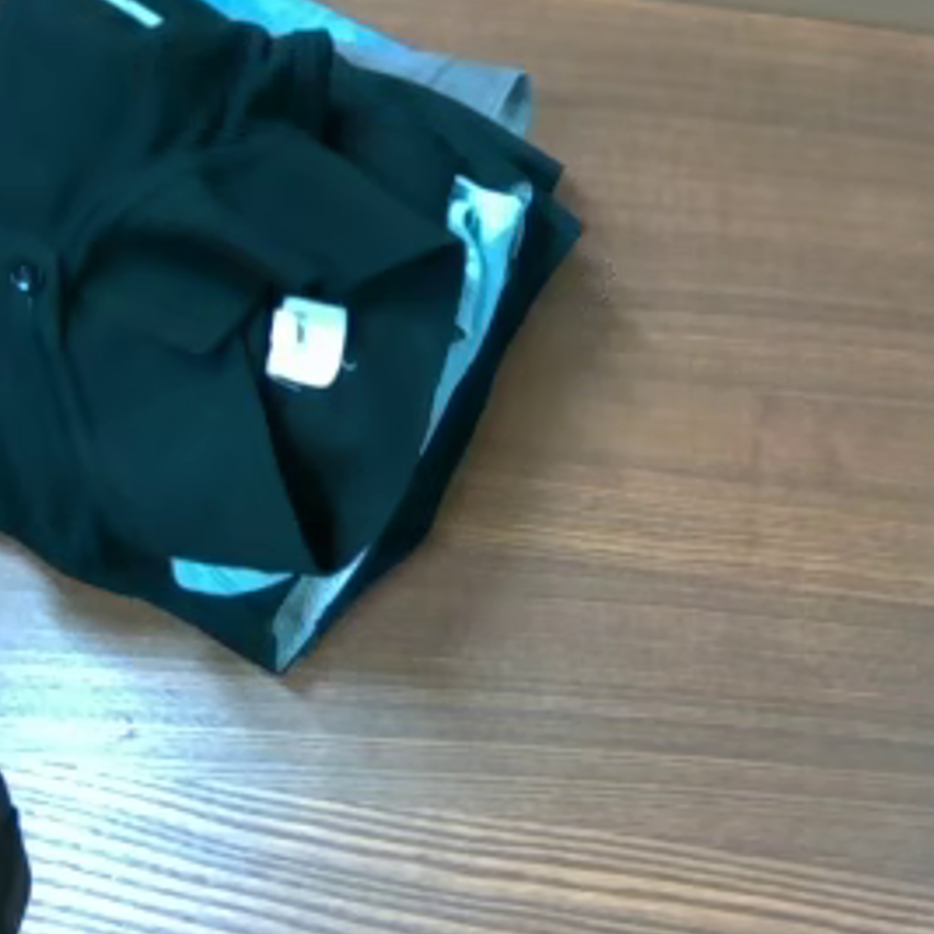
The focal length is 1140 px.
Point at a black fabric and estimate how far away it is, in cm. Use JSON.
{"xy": [180, 176], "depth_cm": 39.4}
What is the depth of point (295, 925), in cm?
43.8
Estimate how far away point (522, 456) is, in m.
0.54
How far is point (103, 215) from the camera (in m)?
0.39
